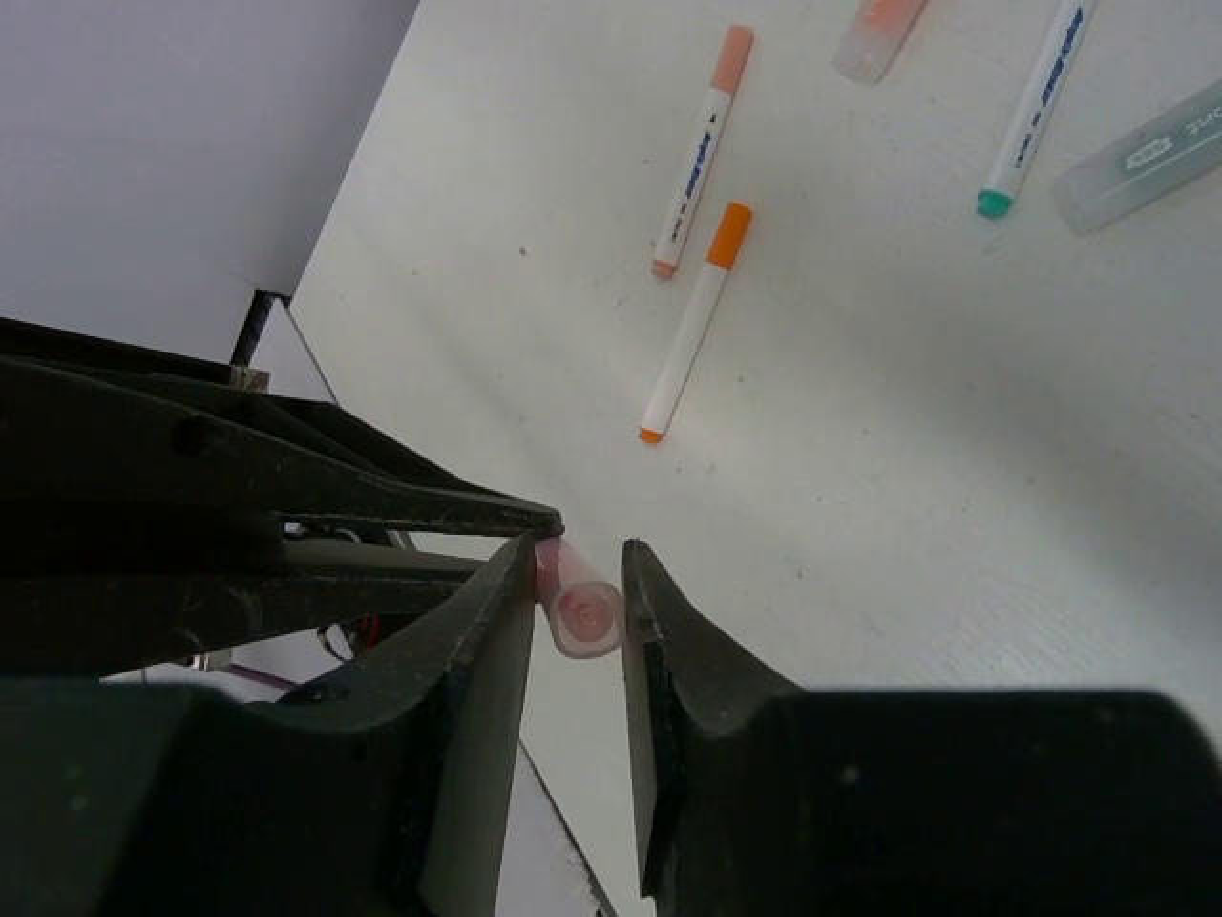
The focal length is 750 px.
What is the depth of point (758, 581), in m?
0.341
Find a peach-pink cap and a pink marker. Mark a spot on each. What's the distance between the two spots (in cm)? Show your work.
Peach-pink cap: pixel (736, 46), depth: about 35.9 cm
Pink marker: pixel (583, 606), depth: about 13.7 cm
Gap in the image plane: about 23.9 cm
Depth gap = 35.9 - 13.7 = 22.2 cm
Total distance = sqrt(gap in the image plane^2 + depth gap^2) = sqrt(23.9^2 + 22.2^2) = 32.6 cm
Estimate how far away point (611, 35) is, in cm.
42.5
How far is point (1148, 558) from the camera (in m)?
0.244
